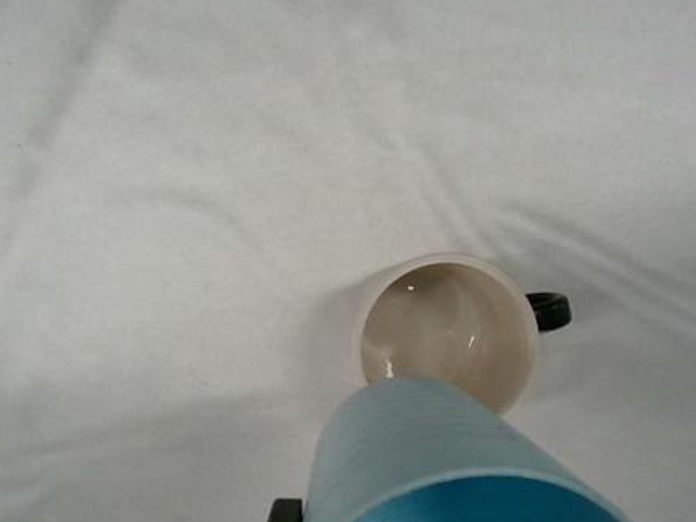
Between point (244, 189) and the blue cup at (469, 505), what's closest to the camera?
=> The blue cup at (469, 505).
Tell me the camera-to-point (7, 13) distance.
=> 376mm.
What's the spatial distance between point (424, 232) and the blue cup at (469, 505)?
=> 226mm.
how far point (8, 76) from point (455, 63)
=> 268mm.
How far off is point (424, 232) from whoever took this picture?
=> 396mm.
